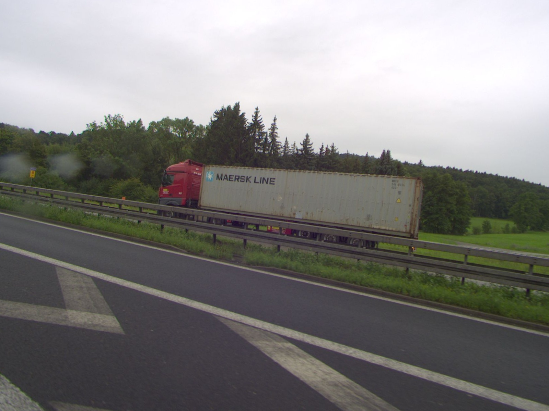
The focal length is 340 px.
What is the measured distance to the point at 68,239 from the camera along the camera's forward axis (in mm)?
9908

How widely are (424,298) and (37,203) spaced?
16721mm

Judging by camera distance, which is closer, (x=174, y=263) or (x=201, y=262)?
(x=174, y=263)

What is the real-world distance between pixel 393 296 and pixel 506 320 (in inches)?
87.8

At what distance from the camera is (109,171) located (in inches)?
2750

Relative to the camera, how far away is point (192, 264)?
8.78 metres

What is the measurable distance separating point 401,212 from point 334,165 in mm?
48989

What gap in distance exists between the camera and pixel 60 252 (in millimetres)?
7764

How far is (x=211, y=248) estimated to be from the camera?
10933 mm

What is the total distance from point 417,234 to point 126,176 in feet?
205

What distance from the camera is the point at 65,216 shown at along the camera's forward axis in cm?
1447

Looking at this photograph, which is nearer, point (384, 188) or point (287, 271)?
point (287, 271)

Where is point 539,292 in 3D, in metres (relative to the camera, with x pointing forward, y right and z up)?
(8.61, 6.69, -2.11)

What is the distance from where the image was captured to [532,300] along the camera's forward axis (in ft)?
28.4

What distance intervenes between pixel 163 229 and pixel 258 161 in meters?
44.6

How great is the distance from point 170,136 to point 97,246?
2857 inches

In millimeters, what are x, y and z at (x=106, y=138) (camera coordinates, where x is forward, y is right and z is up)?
(65998, -32896, 12708)

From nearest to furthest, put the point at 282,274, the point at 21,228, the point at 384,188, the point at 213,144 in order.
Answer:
the point at 282,274 → the point at 21,228 → the point at 384,188 → the point at 213,144

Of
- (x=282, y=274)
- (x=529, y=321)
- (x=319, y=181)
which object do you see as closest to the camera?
(x=529, y=321)

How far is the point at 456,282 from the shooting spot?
849cm

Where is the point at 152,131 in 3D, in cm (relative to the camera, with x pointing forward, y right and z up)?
(7532, -2726, 1581)

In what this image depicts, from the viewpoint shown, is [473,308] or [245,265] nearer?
[473,308]

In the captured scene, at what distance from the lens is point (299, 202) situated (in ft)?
57.5
